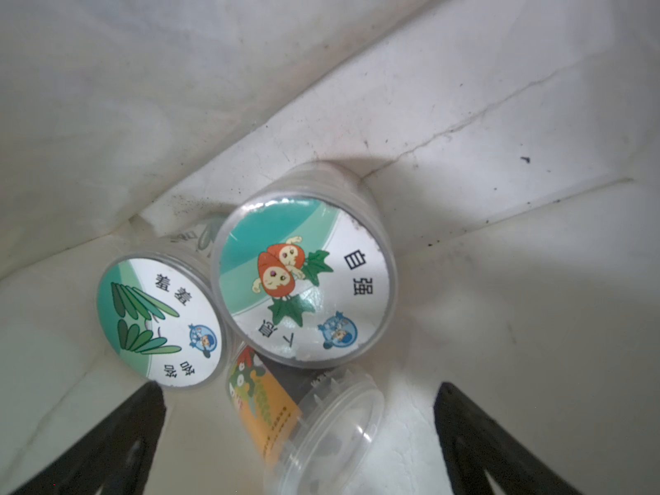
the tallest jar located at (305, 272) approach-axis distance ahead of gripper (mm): 44
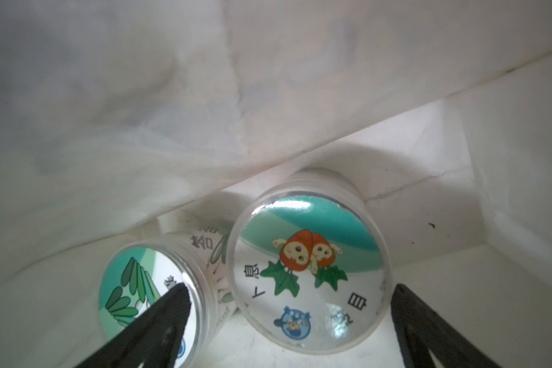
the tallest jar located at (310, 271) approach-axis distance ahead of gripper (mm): 13
